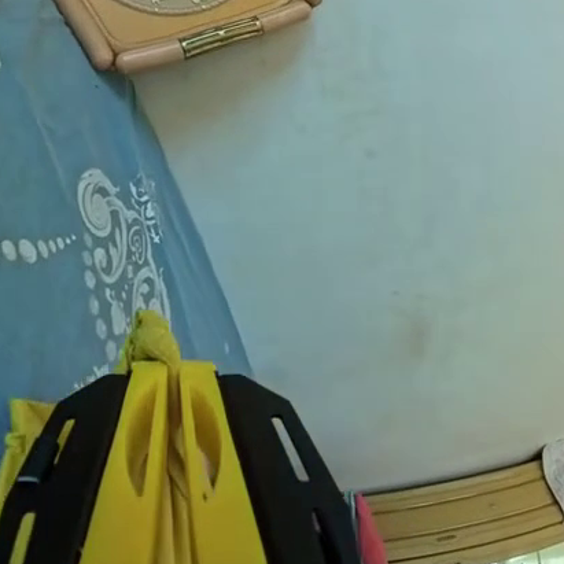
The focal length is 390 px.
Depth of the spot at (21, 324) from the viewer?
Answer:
26.9 centimetres
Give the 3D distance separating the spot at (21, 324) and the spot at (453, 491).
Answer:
255.9 centimetres
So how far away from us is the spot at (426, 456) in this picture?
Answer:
196.0 centimetres
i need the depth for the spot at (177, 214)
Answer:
82.9 centimetres
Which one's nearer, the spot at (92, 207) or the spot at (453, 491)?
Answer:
the spot at (92, 207)
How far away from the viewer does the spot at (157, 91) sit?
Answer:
76.2 centimetres
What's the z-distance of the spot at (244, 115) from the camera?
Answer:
83.4 centimetres
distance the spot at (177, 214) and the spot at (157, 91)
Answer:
27.5 centimetres
